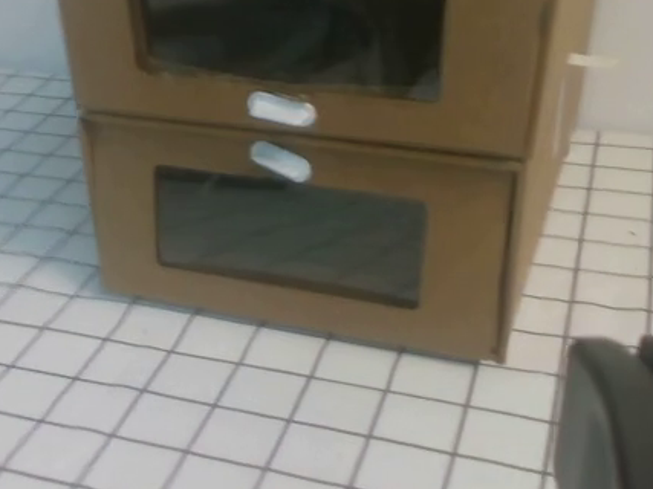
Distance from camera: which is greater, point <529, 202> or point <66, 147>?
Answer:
point <66, 147>
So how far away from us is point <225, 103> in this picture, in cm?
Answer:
around 52.6 centimetres
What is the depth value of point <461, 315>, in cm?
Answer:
around 56.2 centimetres
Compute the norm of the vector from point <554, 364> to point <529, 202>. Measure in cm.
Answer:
around 10.9 centimetres
